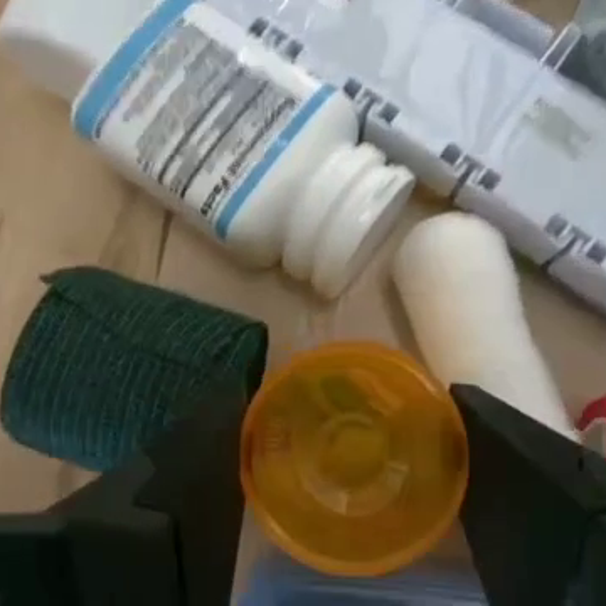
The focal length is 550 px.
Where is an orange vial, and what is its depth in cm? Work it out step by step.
Pixel: (354, 453)
Edge pixels: (355, 342), (355, 574)
Apparent size = 574 - 342 = 232 px
Physical size ≈ 3.8 cm
Depth = focal length * physical size / apparent size = 550 * 3.8 / 232 = 9.0 cm
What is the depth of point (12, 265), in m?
0.171
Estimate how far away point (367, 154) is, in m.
0.134
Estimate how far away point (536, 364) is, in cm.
13.4
